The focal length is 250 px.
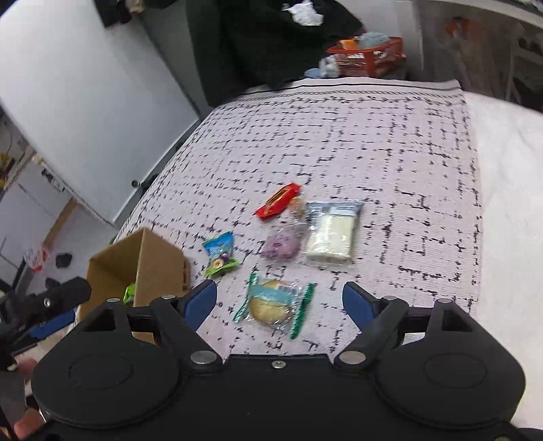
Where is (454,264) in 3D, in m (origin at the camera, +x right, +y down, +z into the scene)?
(0.188, 0.044, 0.222)

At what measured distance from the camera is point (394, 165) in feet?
1.049

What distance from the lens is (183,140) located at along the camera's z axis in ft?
5.169

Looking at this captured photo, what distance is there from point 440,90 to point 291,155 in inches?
13.32

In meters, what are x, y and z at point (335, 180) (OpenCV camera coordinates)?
(0.080, -0.060, 0.345)

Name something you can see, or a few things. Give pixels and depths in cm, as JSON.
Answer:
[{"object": "white wafer pack", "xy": [331, 236], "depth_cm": 27.4}, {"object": "bed", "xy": [339, 136], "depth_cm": 40.2}, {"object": "red bar", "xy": [278, 200], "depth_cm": 34.8}, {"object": "purple sweet", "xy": [282, 246], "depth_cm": 29.0}, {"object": "cookie", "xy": [272, 305], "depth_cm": 25.6}, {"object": "blue-green packet", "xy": [221, 253], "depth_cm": 33.0}]

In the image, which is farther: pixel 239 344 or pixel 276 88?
pixel 276 88

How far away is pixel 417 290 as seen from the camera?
0.731 feet

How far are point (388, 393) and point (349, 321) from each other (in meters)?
0.206

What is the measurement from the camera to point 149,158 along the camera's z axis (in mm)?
1406

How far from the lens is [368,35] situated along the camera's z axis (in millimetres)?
500

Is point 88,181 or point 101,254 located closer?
point 101,254

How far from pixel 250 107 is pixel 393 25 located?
0.624m

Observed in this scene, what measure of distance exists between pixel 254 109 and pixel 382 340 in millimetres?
575

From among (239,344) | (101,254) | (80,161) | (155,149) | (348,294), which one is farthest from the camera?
(155,149)

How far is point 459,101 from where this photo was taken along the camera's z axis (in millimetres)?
334

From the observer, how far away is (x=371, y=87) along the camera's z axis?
0.445 m

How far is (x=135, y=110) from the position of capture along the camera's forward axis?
4.029 feet
